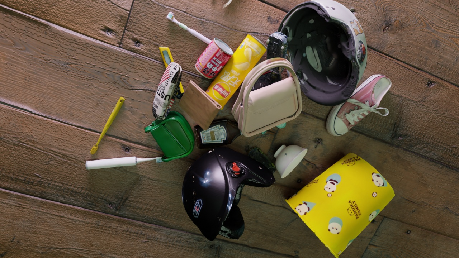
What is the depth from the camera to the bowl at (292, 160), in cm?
101.5
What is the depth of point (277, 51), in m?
0.866
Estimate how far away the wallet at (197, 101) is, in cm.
91.1
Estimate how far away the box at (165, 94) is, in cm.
88.9
